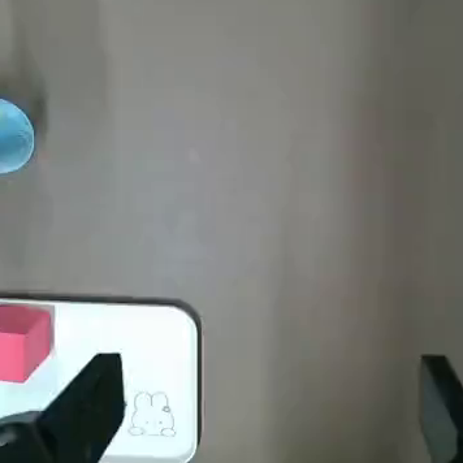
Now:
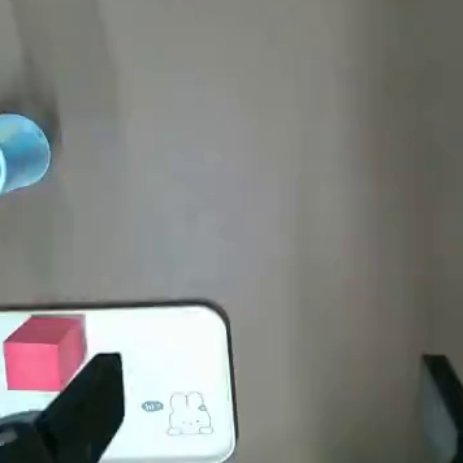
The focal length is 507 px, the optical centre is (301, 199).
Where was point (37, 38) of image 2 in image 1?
[31, 25]
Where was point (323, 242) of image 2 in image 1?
[300, 252]
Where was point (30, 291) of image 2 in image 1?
[0, 279]
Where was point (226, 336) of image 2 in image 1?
[197, 337]
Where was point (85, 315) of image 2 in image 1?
[55, 307]
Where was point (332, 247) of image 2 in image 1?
[309, 258]
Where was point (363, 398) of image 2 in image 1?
[328, 411]
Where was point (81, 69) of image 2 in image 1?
[73, 60]
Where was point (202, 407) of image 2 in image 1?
[166, 408]
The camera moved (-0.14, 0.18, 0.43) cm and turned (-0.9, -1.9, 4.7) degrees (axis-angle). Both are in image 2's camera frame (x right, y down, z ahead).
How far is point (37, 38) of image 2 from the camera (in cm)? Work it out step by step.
Match in image 1: (31, 25)
Lens distortion: small
Corrected for the turn = (31, 25) rotated by (0.9, 1.9, -4.7) degrees = (37, 41)
Shift in y = 41 - 38 = 3 px, too small to triangulate
Depth by eye ~ 53.5 cm
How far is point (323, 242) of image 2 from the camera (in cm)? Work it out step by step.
Match in image 1: (300, 252)
Lens distortion: small
Corrected for the turn = (300, 252) rotated by (0.9, 1.9, -4.7) degrees = (321, 243)
Shift in x = 321 - 323 = -2 px, too small to triangulate
Depth by eye ~ 58.6 cm
